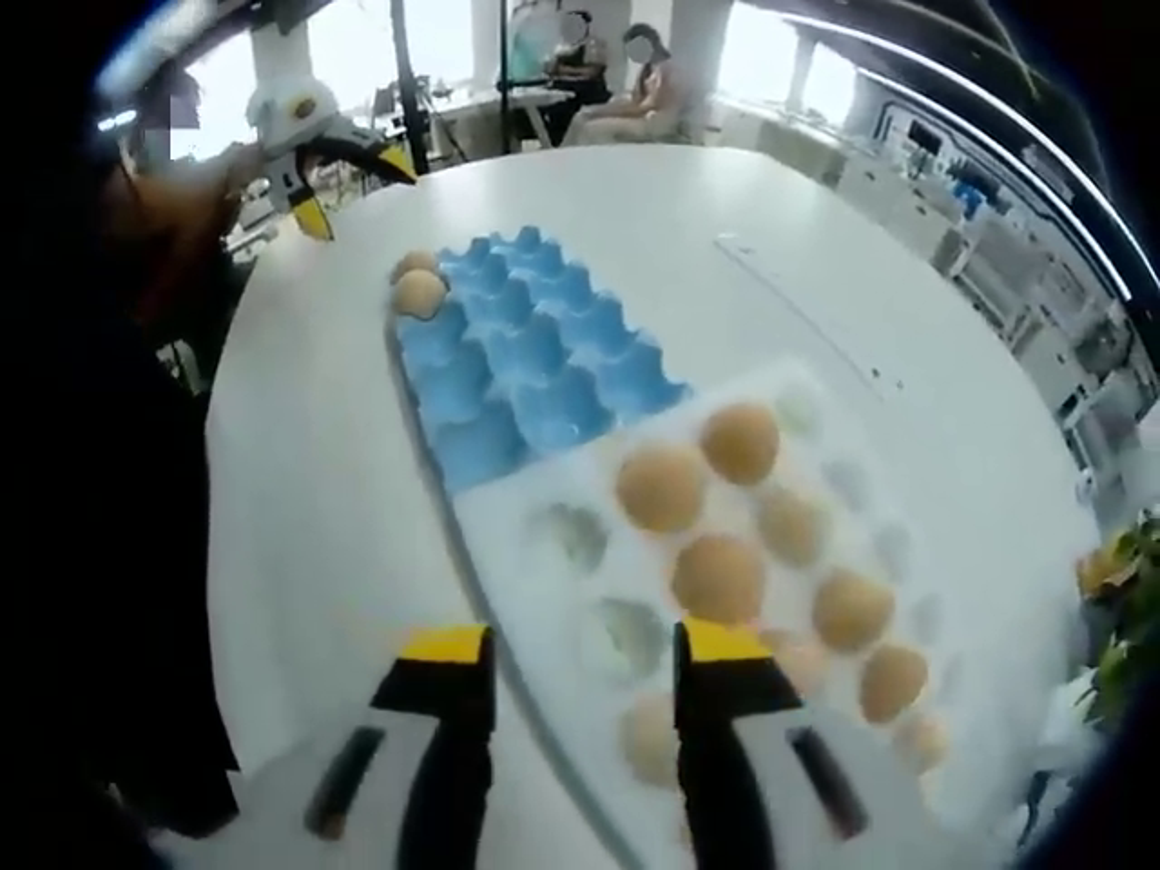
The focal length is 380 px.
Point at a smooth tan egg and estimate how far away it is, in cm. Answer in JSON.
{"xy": [662, 475], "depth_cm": 16.8}
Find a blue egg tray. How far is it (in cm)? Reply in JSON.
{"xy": [526, 367], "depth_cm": 22.1}
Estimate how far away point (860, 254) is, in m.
0.420
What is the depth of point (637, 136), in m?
1.561
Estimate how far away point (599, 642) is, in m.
0.139
